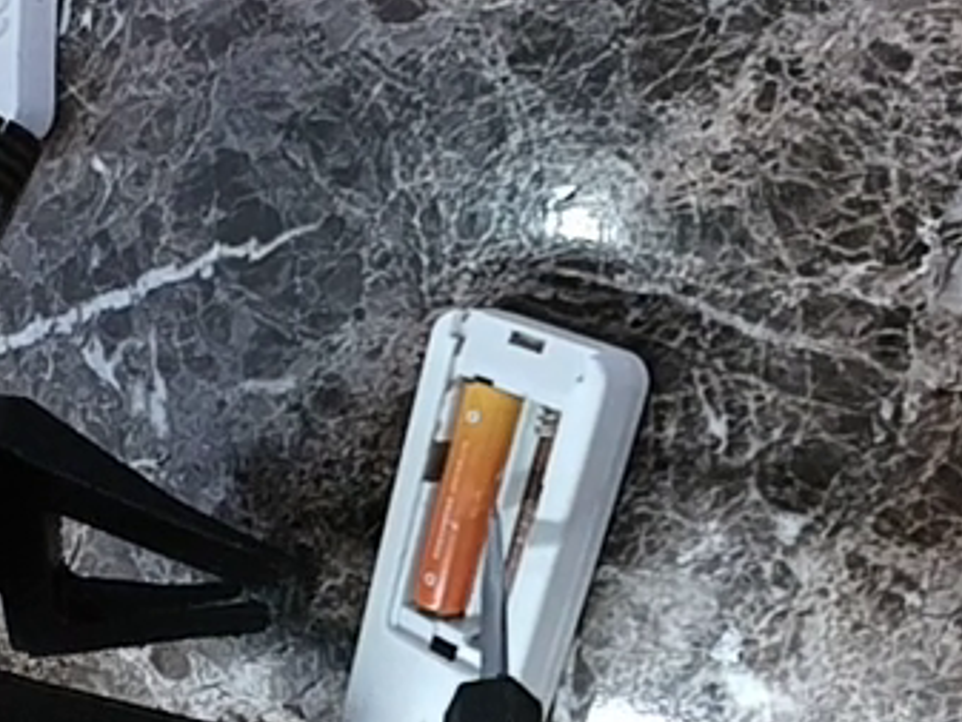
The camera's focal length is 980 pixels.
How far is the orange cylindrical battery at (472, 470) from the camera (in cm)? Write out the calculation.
Physical size: about 4.2 cm
Opposite edges: (435, 616), (494, 389)
Size in pixels = sqrt((494 - 435)^2 + (616 - 389)^2) = 235 px
Depth = focal length * physical size / size in pixels = 980 * 4.2 / 235 = 17.5 cm
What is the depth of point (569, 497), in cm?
16.2
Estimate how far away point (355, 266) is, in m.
0.204
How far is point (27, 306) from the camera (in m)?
0.276
